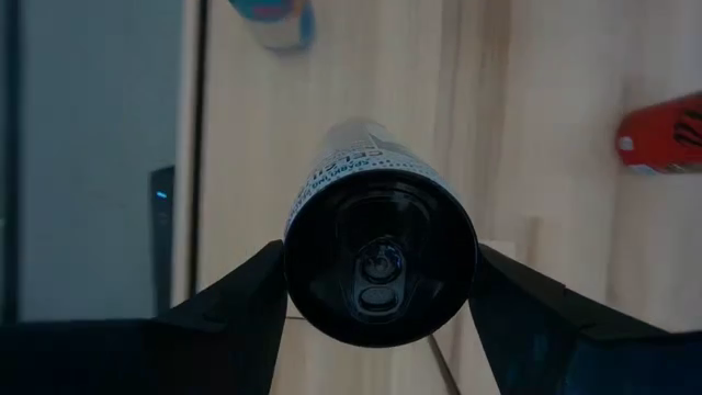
> Say whether point <532, 219> is located less than 0.2m from the camera that shot this. Yes or no?
no
> Say whether point <343, 307> is located less than 0.2m from the camera that shot this. Yes or no?
yes
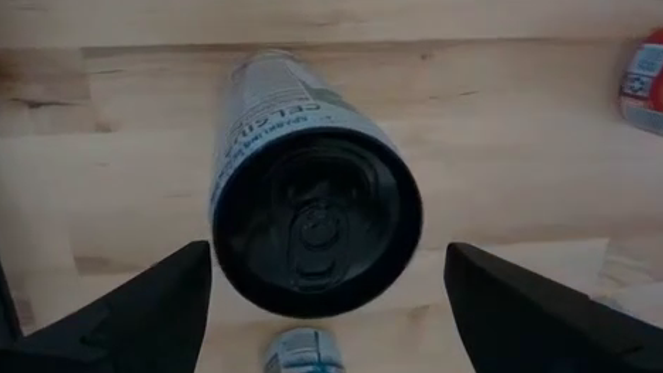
> Say whether point <615, 91> is located less than 0.5m from the camera that shot this. Yes or no?
yes
> Say whether point <261, 190> is located less than 0.2m from the camera that shot this. Yes or no?
yes
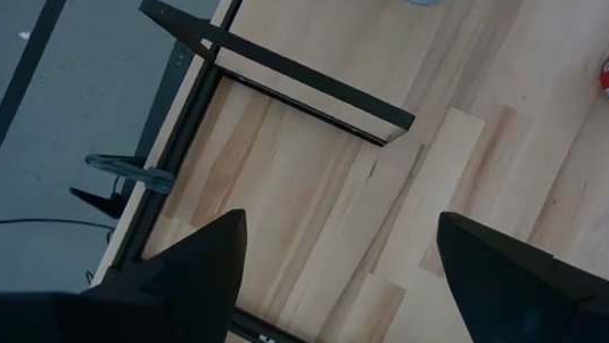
> Say whether point <273, 29> is located less than 0.7m from the camera that shot this. Yes or no?
yes
> Say whether point <282, 160> is located less than 0.2m from the camera that shot this. Yes or no?
no
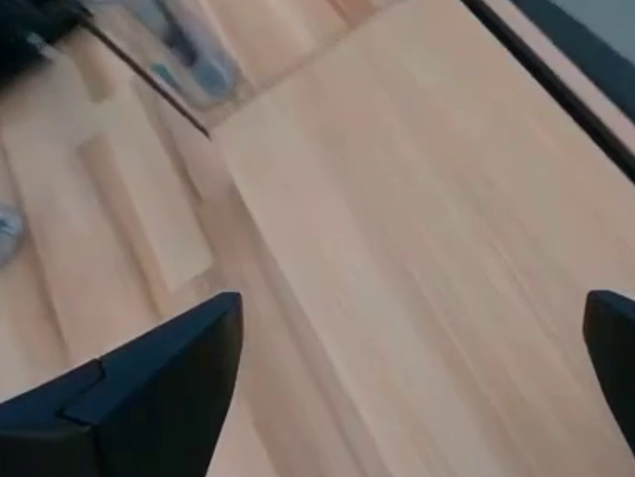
> Say whether point <560, 389> is located less than 0.1m from the camera that shot this. Yes or no?
no
> Say whether point <170, 54> is located less than 0.3m from the camera that shot this. Yes or no?
no
